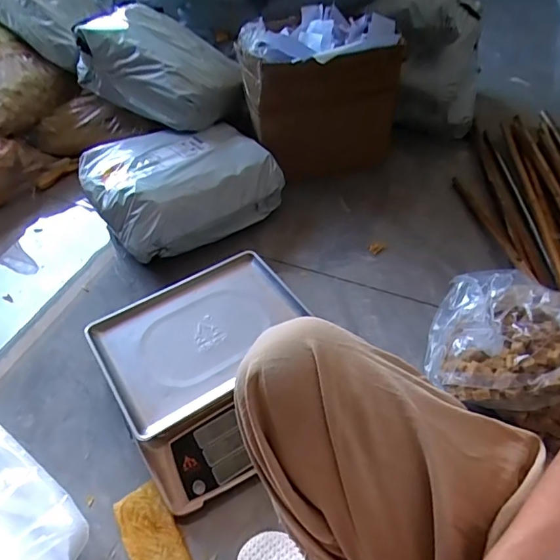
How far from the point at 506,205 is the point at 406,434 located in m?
0.879

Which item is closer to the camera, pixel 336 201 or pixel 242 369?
pixel 242 369

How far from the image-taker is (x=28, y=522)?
0.659m

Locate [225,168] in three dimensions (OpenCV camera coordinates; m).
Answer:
(-0.118, -0.239, 1.029)

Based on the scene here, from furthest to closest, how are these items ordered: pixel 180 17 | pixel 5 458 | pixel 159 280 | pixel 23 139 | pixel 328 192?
1. pixel 180 17
2. pixel 23 139
3. pixel 328 192
4. pixel 159 280
5. pixel 5 458

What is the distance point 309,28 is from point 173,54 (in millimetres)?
322

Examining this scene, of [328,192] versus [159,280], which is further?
[328,192]

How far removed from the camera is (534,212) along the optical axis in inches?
42.18

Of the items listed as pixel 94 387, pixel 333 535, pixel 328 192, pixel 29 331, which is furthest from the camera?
pixel 328 192

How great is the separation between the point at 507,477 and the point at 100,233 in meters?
0.978

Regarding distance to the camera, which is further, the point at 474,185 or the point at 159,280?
the point at 474,185

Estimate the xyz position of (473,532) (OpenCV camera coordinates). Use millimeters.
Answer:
(147, 191, 362)

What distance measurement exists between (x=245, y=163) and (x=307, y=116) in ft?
0.871

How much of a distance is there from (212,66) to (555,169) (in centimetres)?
87.1

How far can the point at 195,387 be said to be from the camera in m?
0.722

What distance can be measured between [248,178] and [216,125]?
0.611 ft

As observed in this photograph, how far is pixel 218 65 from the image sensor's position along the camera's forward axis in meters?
1.180

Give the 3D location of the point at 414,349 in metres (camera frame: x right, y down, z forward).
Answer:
(0.241, 0.125, 0.854)

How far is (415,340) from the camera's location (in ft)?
2.881

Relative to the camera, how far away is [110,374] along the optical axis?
2.451 feet

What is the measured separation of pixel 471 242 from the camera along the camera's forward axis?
1011mm

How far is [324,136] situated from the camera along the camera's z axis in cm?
130.2

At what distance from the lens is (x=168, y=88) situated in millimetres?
1062
